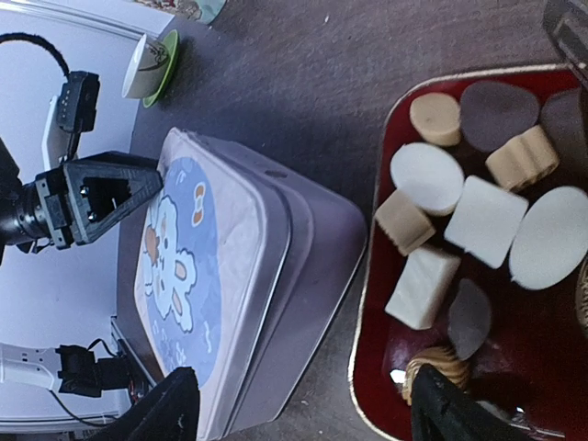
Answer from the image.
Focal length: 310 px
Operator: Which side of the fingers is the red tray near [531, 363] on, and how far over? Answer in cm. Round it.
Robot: 9 cm to the right to line up with the red tray near [531, 363].
